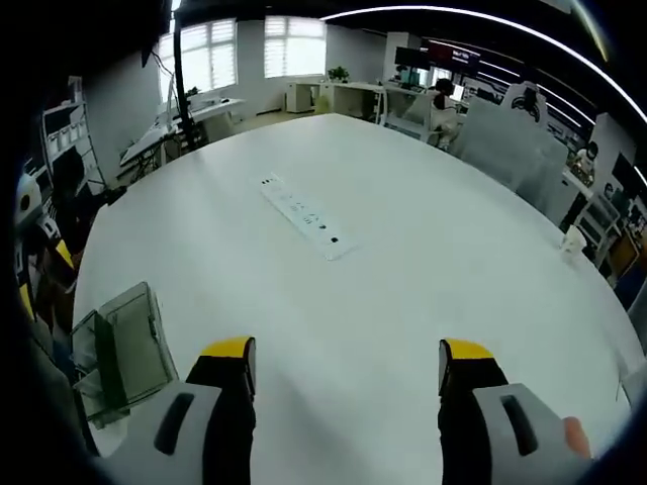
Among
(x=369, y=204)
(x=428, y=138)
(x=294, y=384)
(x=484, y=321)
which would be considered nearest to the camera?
(x=294, y=384)

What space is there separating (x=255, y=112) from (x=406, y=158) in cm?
452.5

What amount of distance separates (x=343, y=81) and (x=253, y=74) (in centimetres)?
190.2

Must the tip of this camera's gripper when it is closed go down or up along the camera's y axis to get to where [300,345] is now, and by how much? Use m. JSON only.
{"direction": "down", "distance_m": 0.053}

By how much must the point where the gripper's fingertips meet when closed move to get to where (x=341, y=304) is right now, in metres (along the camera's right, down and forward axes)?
(-0.009, 0.015, 0.120)

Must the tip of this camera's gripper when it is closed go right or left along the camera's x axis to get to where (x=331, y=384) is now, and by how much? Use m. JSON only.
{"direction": "left", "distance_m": 0.020}

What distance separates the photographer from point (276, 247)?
1.009 ft

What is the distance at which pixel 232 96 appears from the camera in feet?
10.330

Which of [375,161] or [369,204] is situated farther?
[375,161]

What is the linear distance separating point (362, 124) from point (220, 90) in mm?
4178

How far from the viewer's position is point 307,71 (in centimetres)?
362.6

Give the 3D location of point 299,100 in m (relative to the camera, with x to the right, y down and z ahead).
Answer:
(-0.828, -3.008, 3.620)

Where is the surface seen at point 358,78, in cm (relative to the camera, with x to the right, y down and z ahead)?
(48.7, -437.0, 428.9)

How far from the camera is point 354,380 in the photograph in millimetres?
186

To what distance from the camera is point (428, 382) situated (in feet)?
0.594

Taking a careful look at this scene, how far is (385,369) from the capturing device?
19.4cm

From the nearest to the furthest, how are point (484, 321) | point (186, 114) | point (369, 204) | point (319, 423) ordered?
1. point (319, 423)
2. point (484, 321)
3. point (369, 204)
4. point (186, 114)

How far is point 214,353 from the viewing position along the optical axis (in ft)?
0.259

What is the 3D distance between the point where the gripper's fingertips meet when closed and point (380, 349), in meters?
0.107

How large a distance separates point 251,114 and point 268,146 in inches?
168.93

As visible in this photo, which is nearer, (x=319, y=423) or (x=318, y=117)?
(x=319, y=423)

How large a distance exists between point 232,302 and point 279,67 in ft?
16.641

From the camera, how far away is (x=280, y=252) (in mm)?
301

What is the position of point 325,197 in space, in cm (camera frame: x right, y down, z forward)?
(-2.8, -9.1, 39.8)

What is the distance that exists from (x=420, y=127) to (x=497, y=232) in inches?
60.94

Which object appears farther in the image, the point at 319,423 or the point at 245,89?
the point at 245,89

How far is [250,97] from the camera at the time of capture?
3391 millimetres
